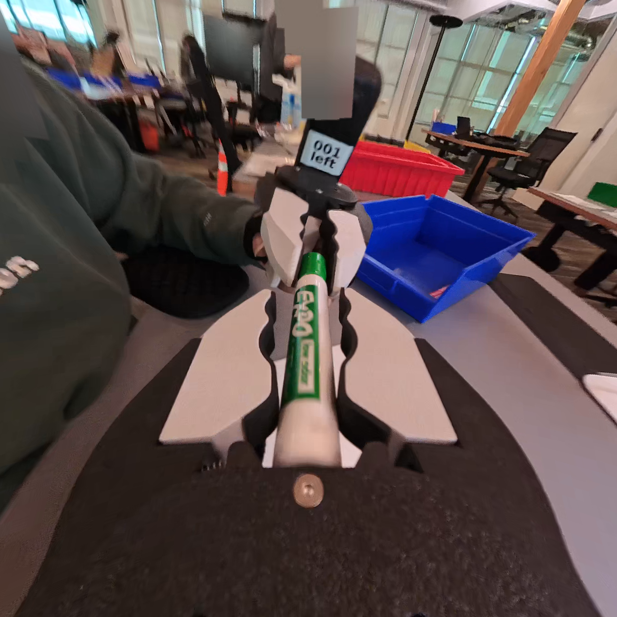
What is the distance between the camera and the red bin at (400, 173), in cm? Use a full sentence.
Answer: From the viewpoint of this photo, the red bin at (400, 173) is 74.8 cm away.
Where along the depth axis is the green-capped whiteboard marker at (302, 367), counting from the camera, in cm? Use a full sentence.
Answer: The z-distance from the camera to the green-capped whiteboard marker at (302, 367) is 8.4 cm.
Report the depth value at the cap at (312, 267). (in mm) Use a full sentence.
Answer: The depth of the cap at (312, 267) is 144 mm.
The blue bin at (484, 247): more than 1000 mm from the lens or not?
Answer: no
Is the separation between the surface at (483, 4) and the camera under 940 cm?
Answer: yes
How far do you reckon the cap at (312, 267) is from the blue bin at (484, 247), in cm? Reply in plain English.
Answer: Straight-line distance, the cap at (312, 267) to the blue bin at (484, 247): 52.1 cm.
